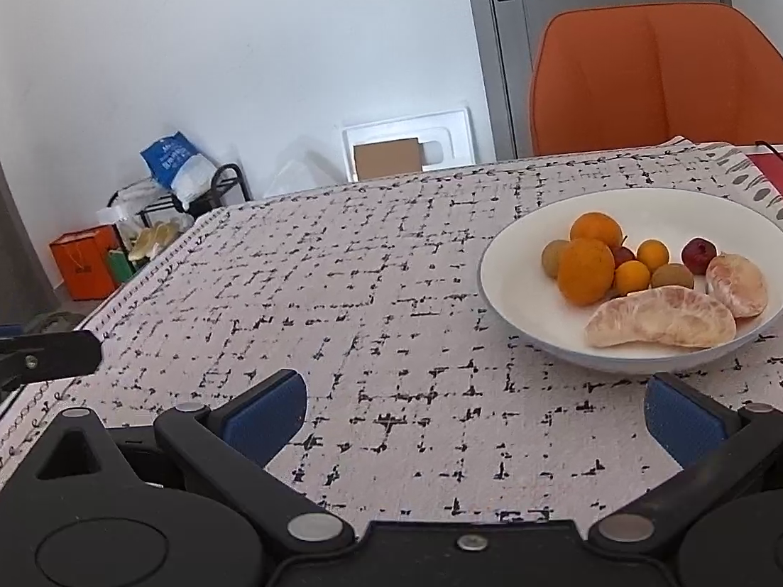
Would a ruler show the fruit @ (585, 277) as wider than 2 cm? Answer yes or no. Yes
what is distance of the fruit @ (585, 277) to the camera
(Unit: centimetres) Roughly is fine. 33 cm
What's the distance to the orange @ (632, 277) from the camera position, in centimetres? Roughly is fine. 33 cm
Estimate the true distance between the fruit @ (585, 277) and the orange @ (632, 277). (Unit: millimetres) 31 mm
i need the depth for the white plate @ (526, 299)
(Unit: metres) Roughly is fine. 0.34 m
